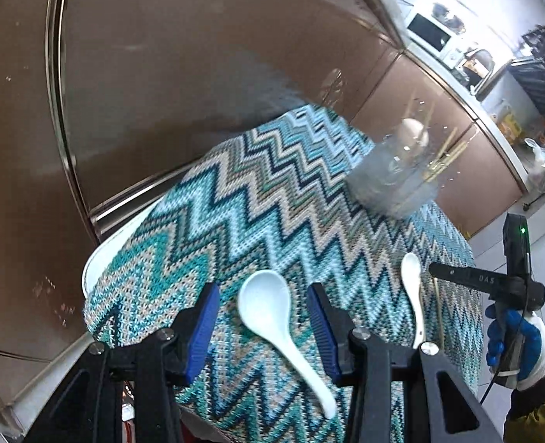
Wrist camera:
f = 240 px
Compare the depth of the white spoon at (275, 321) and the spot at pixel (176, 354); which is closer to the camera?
spot at pixel (176, 354)
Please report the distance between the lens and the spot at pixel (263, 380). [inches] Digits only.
6
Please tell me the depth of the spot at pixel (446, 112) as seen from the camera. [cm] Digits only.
78
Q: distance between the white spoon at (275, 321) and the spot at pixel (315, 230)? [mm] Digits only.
121
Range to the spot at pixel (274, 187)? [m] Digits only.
0.28
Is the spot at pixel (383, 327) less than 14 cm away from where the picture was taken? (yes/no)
no
